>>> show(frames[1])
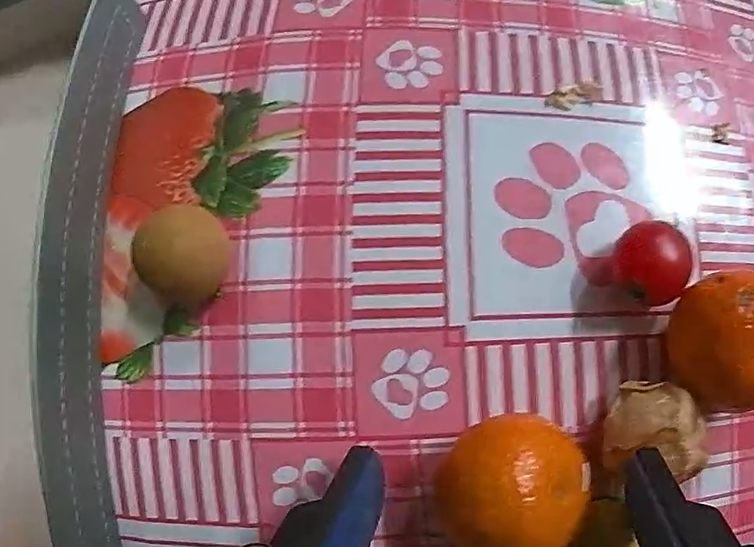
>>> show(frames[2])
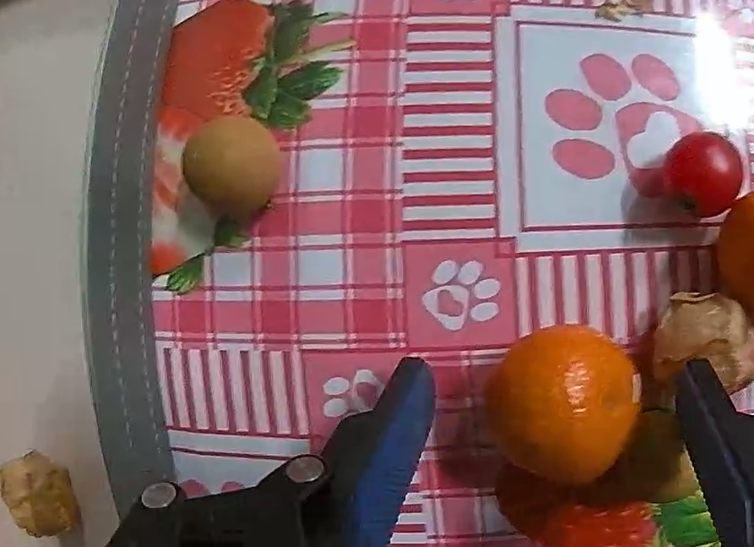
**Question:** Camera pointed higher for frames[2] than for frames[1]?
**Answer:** No.

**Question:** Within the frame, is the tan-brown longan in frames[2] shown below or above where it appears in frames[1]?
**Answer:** Above.

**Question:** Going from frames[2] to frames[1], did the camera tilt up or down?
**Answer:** Up.

